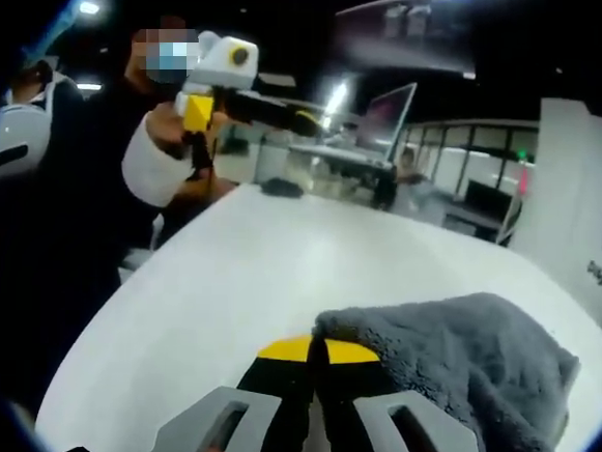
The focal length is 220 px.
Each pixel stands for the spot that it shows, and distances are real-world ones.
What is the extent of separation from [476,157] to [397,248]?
4.248m

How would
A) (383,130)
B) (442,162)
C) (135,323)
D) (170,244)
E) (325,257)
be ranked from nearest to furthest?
(135,323) → (170,244) → (325,257) → (383,130) → (442,162)

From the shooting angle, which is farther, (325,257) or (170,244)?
(325,257)

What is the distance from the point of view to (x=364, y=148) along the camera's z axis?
0.688 metres

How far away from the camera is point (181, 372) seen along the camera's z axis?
0.096 m

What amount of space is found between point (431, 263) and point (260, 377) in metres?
0.349

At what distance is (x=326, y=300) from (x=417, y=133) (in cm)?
587.4

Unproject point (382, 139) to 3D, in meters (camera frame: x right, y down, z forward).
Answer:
(0.225, -0.244, 0.550)

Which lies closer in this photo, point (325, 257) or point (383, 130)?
point (325, 257)

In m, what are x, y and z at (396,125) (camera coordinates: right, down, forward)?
(0.242, -0.262, 0.488)

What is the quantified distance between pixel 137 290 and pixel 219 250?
0.109m

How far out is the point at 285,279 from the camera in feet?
0.702

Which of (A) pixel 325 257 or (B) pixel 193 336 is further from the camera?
(A) pixel 325 257

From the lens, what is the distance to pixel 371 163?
20.20 inches

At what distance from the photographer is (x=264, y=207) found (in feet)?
1.339

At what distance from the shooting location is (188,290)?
0.543 feet

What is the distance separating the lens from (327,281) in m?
0.225

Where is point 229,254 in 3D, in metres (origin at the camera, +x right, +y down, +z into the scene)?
(-0.079, 0.031, 0.234)

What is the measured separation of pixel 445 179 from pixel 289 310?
4.848 metres

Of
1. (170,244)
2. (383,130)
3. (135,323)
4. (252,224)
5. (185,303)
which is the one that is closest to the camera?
(135,323)

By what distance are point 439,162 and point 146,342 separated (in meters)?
5.191

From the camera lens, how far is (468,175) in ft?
10.462

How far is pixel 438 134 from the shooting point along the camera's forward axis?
13.188 ft
